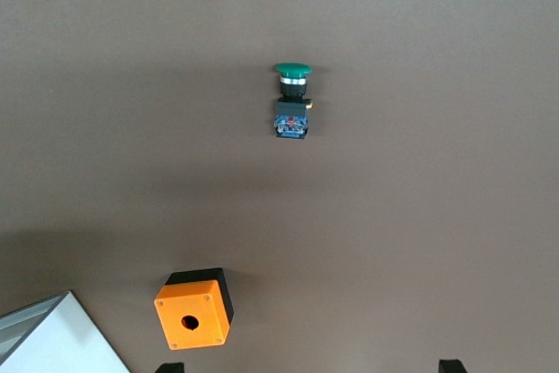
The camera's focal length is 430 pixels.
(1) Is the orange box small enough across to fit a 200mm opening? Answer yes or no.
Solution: yes
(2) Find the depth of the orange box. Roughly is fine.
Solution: ~523mm
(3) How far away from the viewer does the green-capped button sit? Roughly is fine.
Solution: ~452mm
